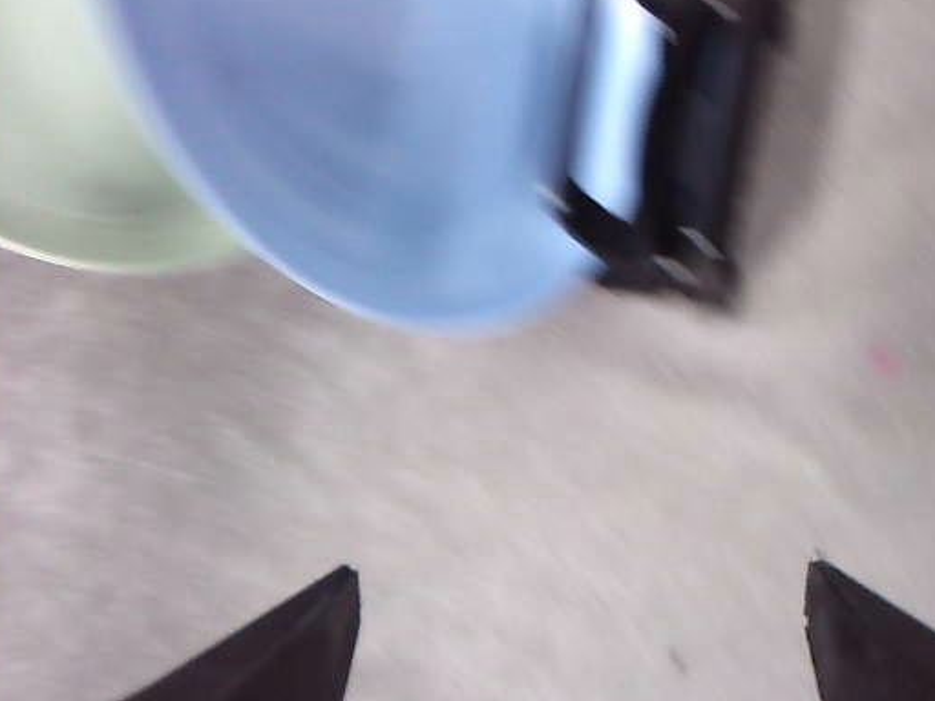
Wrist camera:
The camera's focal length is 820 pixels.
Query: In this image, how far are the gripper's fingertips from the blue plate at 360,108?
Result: 8.9 in from the fingertips.
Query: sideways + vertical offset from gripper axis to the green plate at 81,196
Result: The gripper should go 7.3 in to the left and 1.2 in up.
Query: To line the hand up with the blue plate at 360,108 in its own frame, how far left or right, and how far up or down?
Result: To line the gripper up with the blue plate at 360,108 in its own frame, it should move 3.1 in to the left and 2.4 in up.
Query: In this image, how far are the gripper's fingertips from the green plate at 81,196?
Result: 11.1 in from the fingertips.
